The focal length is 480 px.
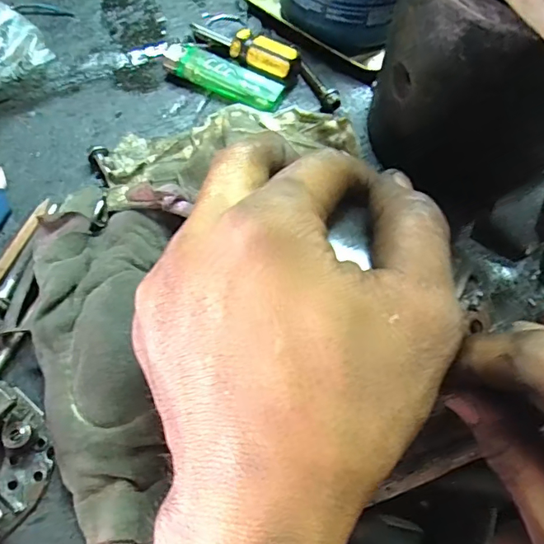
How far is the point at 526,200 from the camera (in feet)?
0.829

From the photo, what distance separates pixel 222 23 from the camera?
33.6cm

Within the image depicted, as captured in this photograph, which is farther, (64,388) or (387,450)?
(64,388)

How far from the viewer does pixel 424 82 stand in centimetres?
22.4

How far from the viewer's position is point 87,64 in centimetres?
32.0

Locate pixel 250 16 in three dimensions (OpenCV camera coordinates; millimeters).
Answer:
(-15, -179, 337)

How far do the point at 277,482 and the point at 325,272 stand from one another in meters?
0.055

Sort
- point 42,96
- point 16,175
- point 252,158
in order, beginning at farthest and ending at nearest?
point 42,96 → point 16,175 → point 252,158

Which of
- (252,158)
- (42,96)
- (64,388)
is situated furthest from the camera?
(42,96)

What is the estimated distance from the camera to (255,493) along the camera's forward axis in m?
0.122

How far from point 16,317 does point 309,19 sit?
0.826 ft

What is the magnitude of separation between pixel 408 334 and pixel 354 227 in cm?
5.7

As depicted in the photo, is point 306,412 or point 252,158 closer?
point 306,412

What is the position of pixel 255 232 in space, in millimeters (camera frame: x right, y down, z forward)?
(-5, -11, 131)

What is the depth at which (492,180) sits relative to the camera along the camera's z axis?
0.254 meters

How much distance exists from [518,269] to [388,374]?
0.169m

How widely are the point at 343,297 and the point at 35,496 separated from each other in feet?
0.529

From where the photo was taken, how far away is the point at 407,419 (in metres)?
0.129

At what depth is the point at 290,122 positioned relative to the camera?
0.937ft

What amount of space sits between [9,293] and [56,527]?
10.5 cm

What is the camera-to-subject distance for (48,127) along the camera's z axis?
0.295 metres

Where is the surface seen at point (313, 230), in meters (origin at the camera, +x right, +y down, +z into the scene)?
(0.012, -0.012, 0.136)

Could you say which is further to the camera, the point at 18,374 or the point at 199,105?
the point at 199,105
